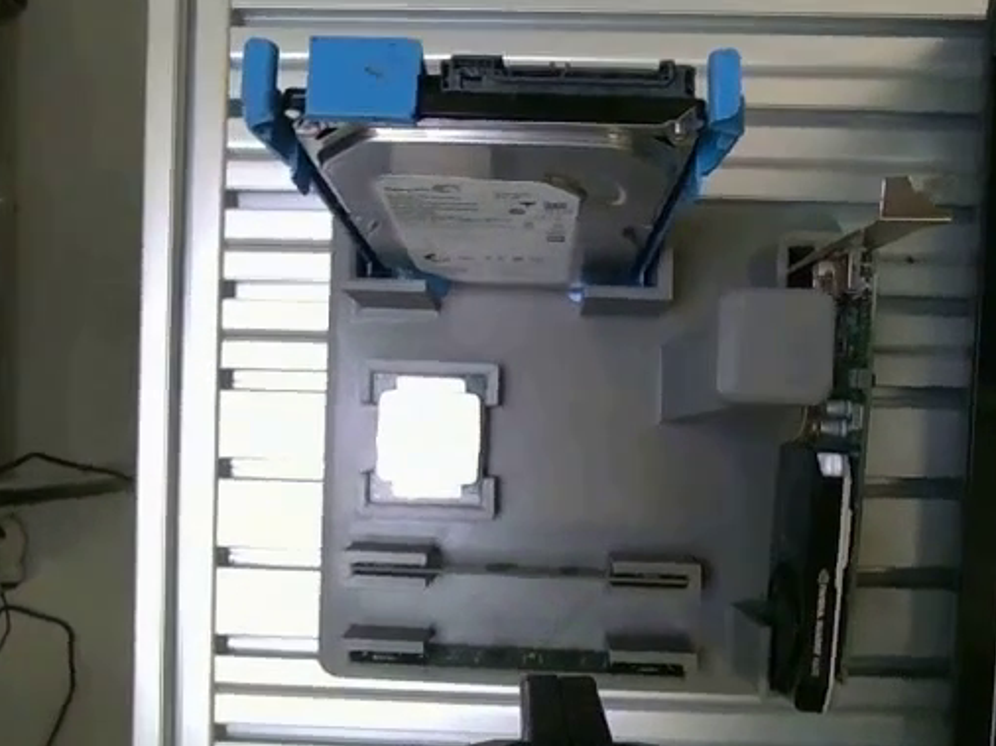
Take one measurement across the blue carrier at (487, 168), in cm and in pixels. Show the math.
Actual span ~ 11.1 cm
Edge pixels: (287, 162), (706, 176)
Span in the image = sqrt((706 - 287)**2 + (176 - 162)**2) = 419 px
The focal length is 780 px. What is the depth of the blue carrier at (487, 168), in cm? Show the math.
Depth = focal length * actual span / span in the image = 780 * 11.1 / 419 = 20.7 cm
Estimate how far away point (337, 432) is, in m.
0.337
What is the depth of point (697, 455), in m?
0.331
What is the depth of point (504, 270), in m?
0.305
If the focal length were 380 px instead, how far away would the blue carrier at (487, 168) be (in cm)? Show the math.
Depth = focal length * actual span / span in the image = 380 * 11.1 / 419 = 10.1 cm
